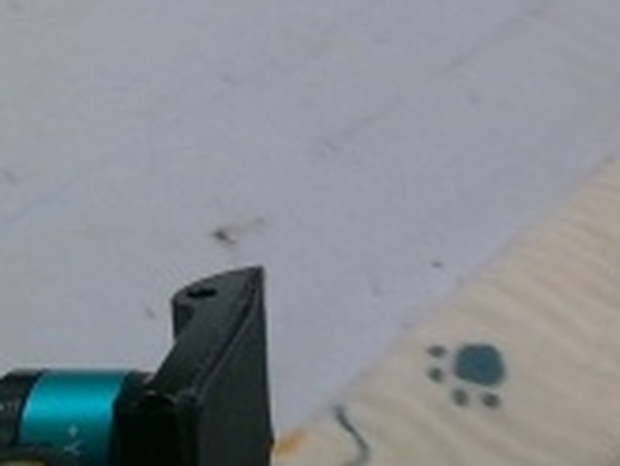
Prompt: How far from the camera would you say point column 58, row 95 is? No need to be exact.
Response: 9 inches

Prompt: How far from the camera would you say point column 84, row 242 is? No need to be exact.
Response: 8 inches

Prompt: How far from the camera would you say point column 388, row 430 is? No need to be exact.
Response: 6 inches

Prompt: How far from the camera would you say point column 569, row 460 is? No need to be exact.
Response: 6 inches

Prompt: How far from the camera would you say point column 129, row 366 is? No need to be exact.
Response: 7 inches

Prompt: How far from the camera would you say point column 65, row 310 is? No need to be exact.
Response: 7 inches

